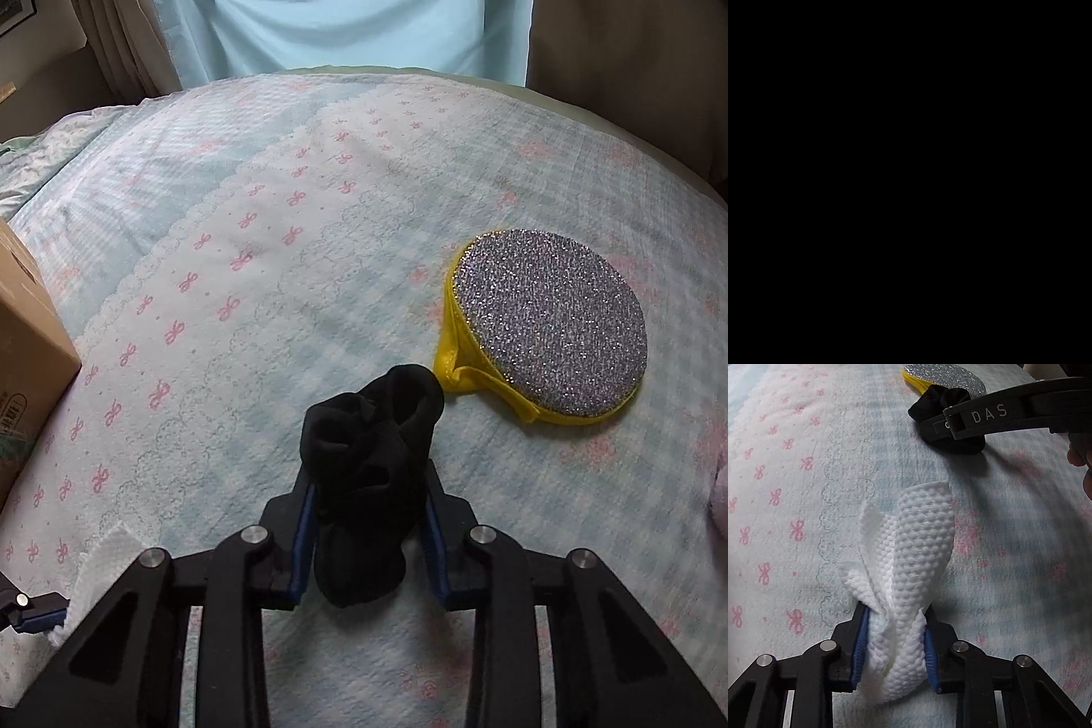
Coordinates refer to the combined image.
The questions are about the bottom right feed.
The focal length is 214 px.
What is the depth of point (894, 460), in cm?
15.3
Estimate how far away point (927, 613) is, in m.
0.105
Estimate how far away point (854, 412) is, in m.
0.174
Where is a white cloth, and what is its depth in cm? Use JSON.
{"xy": [912, 561], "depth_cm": 9.8}
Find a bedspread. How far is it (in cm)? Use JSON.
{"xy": [825, 443], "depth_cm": 15.7}
